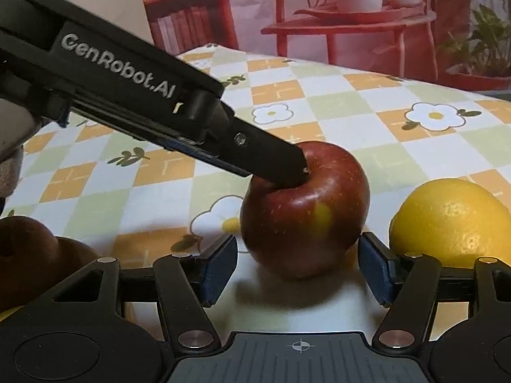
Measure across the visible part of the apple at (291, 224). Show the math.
Real size: about 5.9 cm
Endpoints: (252, 256), (362, 169)
Size in pixels = sqrt((362 - 252)^2 + (256 - 169)^2) = 140 px
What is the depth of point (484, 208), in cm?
12.3
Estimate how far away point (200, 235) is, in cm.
20.2
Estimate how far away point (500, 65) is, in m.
0.875
